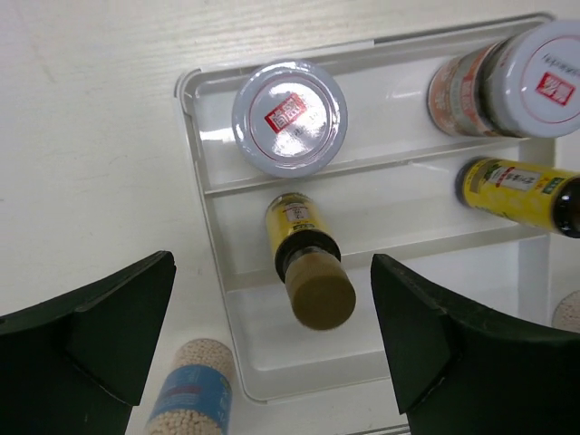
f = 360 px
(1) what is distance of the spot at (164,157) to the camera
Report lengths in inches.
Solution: 11.4 in
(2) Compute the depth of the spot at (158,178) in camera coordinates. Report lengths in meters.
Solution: 0.294 m
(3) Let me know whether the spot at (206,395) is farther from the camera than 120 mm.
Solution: yes
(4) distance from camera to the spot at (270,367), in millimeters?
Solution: 335 mm
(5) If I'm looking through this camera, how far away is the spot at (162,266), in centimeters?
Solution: 14.0 cm
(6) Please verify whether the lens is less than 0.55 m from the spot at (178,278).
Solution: yes
